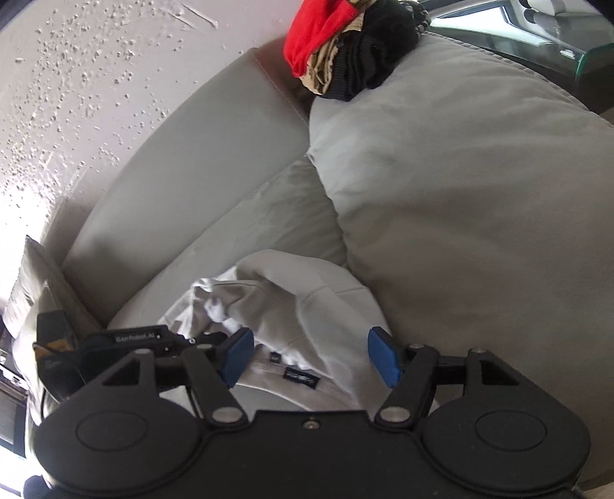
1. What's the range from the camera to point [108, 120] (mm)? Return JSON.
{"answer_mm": 529}
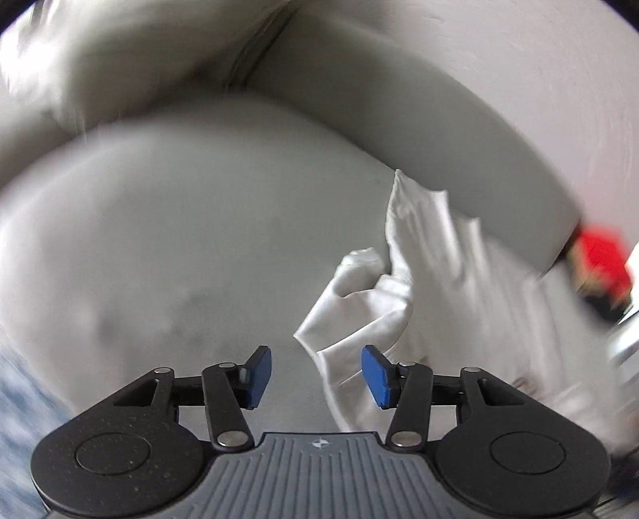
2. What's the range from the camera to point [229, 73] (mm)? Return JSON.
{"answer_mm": 517}
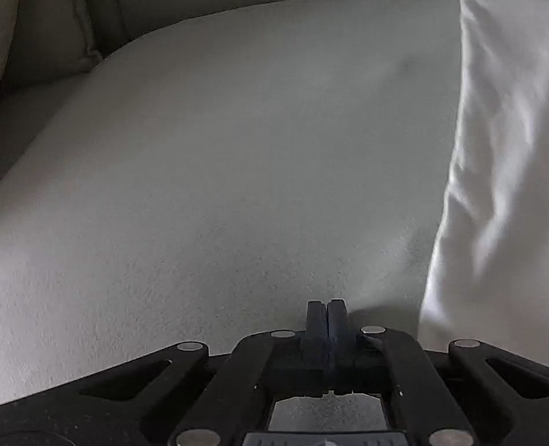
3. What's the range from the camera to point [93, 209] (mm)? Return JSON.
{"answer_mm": 188}
